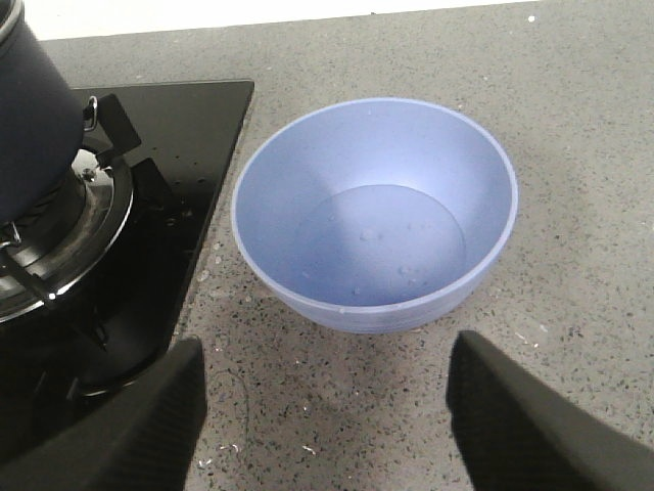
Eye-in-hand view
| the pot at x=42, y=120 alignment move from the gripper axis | left 16 centimeters, up 3 centimeters |
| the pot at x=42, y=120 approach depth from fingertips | 20 centimeters |
